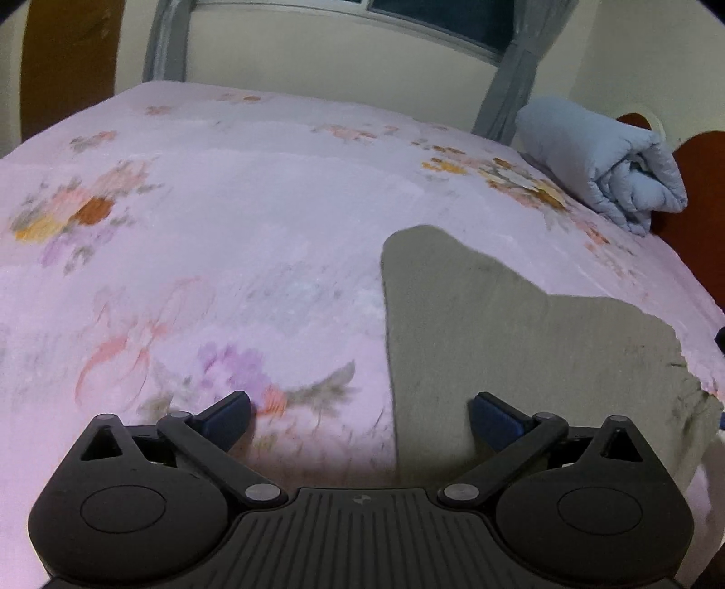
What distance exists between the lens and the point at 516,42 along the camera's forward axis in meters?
1.142

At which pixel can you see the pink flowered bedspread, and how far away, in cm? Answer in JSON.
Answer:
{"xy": [226, 254], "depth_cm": 25.1}

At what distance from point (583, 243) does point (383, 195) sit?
39.9 centimetres

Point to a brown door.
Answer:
(67, 59)

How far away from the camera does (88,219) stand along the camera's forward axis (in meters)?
0.253

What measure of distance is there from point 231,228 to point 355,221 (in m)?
0.122

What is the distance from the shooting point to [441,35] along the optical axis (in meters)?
1.203

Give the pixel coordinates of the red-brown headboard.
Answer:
[693, 200]

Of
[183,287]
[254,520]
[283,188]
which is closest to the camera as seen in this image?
[254,520]

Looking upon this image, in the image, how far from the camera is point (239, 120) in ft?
1.857

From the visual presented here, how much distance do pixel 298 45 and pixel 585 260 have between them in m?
1.503

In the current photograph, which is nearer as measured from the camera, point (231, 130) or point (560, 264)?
point (560, 264)

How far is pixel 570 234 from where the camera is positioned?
1.721 feet

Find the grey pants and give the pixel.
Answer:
(508,331)

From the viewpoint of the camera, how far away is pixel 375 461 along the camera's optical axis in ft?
0.506

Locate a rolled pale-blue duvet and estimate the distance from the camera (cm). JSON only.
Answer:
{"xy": [603, 168], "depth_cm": 68.3}

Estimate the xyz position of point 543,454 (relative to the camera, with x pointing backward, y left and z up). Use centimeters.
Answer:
(-7.6, -4.9, -3.8)

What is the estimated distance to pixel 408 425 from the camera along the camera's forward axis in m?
0.173

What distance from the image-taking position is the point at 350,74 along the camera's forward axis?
129.9 centimetres

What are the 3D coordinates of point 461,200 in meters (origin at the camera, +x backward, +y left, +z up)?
(-0.464, -0.145, 0.167)

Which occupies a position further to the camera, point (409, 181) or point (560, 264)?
point (409, 181)
